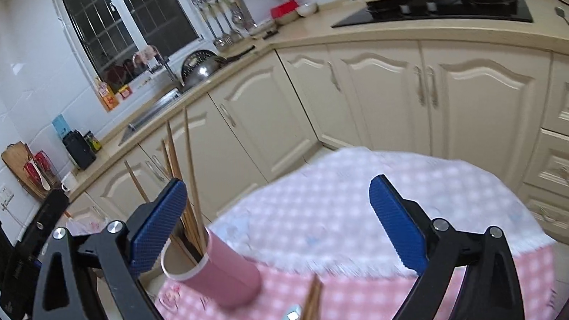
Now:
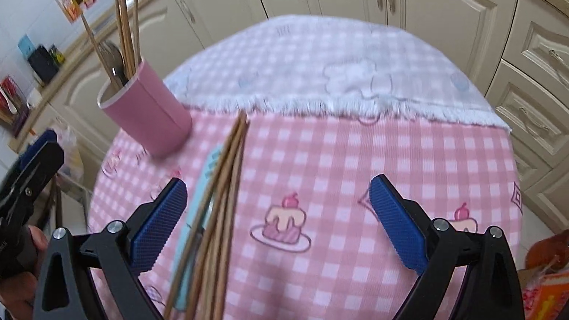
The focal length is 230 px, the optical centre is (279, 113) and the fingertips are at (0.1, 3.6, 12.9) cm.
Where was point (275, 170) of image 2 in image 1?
out of view
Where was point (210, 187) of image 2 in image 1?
out of view
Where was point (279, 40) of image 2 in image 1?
[342, 187]
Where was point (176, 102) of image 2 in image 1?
[242, 261]
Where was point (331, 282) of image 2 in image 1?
out of view
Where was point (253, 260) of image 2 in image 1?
out of view
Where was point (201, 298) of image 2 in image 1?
out of view
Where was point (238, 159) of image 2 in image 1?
out of view
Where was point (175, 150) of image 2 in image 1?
[245, 304]
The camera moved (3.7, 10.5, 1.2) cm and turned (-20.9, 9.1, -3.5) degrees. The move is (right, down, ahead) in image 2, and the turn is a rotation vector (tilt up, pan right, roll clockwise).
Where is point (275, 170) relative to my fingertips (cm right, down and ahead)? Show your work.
In image 1: out of view, so can't triangulate
Estimated depth ≈ 21.6 cm
Right of the camera = (x - centre x) * depth / focal length = (275 - 279) * 21.6 / 230 = -0.4 cm
Down from the camera = (y - centre y) * depth / focal length = (170 - 113) * 21.6 / 230 = 5.4 cm
From the fingertips = (right, down, depth) - fingertips = (-0.4, 5.4, 21.6) - (0.1, 3.6, 12.9) = (-0.5, 1.8, 8.7) cm
Between the fingers? no
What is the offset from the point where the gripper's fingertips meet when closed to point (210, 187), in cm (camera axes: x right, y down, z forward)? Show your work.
In image 1: out of view, so can't triangulate
Estimated depth ≈ 21.4 cm
Right of the camera ≈ -6.9 cm
Down from the camera ≈ 7.4 cm
From the fingertips = (right, down, depth) - fingertips = (-6.9, 7.4, 21.4) - (0.1, 3.6, 12.9) = (-7.0, 3.8, 8.5) cm
Between the fingers? no
